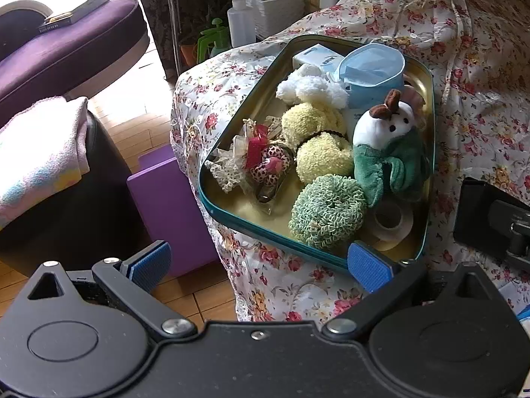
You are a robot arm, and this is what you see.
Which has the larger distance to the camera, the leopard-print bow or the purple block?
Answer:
purple block
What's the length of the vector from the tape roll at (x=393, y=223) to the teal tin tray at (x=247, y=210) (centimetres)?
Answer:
12.8
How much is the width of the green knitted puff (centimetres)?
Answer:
5.3
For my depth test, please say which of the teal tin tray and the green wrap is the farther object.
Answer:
teal tin tray
